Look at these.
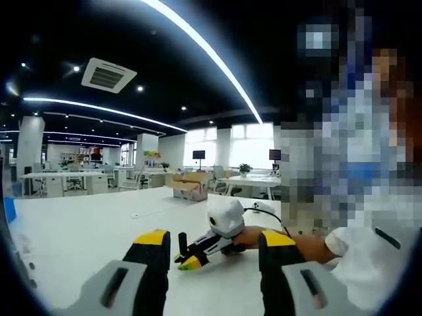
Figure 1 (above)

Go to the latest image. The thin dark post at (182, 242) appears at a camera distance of 0.25 m.
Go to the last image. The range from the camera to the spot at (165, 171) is 4.14 m.
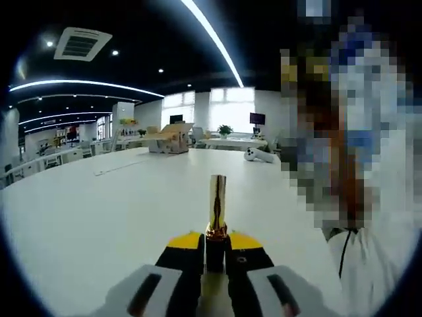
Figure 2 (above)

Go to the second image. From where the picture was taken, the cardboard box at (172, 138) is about 0.73 m away.
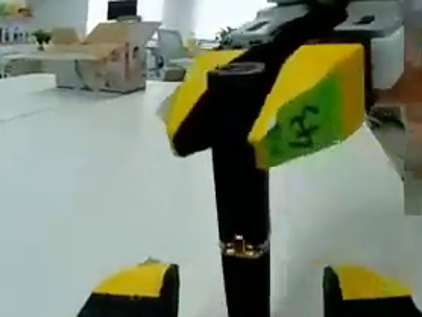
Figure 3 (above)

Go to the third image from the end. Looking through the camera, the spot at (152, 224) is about 0.50 m away.
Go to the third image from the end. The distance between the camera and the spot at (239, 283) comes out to 0.22 m.
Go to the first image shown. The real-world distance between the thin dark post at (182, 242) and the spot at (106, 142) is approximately 7.57 m.
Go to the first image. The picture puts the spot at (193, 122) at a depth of 5.26 m.
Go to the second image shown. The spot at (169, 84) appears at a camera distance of 4.12 m.
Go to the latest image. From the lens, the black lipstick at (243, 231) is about 0.10 m away.
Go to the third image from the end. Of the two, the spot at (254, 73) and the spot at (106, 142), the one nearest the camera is the spot at (254, 73).
